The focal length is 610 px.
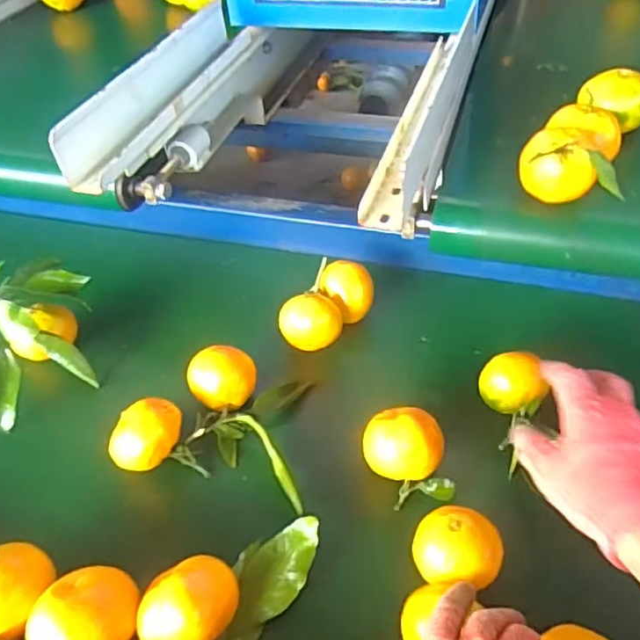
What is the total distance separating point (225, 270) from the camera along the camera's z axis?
72.7 centimetres

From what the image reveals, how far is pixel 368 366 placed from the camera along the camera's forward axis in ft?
2.040

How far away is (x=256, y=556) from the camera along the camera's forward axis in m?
0.459

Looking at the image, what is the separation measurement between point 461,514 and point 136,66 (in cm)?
50.4

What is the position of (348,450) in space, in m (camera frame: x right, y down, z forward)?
(0.026, 0.119, 0.553)

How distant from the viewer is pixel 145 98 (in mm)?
614

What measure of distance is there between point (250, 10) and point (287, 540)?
621 millimetres

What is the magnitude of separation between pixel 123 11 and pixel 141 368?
74.5cm

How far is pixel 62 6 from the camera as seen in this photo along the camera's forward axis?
3.043 ft

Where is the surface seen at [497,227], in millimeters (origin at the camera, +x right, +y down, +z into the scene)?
(153, -80, 529)

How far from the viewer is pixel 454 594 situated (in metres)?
0.378

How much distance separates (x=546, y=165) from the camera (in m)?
0.484

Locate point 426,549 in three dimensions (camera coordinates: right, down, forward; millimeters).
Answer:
(77, 166, 441)

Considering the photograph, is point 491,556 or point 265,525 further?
point 265,525

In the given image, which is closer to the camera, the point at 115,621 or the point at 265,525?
the point at 115,621

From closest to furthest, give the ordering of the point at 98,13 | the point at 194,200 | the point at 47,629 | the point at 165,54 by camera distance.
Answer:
the point at 47,629 < the point at 165,54 < the point at 194,200 < the point at 98,13

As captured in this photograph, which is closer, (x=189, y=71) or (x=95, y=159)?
(x=95, y=159)

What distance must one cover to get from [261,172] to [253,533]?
48.27 inches

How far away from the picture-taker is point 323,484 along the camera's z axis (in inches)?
20.38

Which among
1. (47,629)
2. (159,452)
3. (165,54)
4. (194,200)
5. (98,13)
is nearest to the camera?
(47,629)

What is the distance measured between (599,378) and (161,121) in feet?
1.479

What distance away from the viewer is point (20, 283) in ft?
1.990

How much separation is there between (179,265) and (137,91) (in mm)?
215
